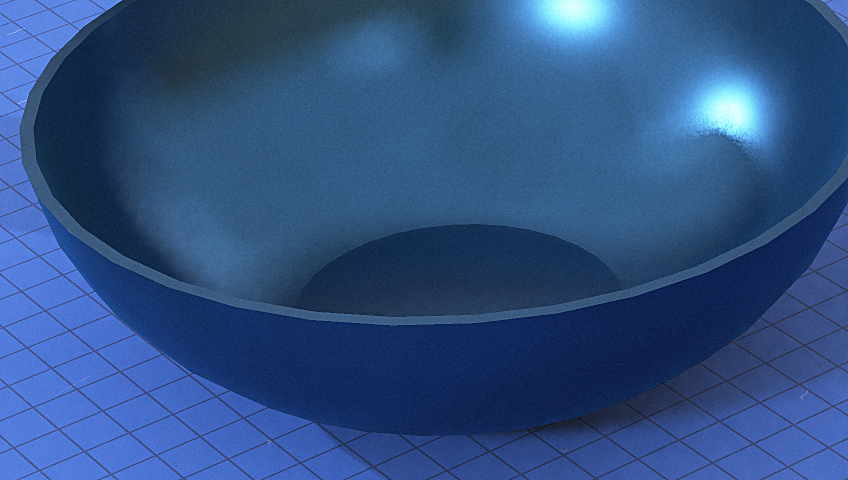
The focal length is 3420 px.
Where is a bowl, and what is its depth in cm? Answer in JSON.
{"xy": [442, 193], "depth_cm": 80.4}
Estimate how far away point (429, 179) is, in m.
0.81
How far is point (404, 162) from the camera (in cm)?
80.8
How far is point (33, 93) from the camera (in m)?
0.75
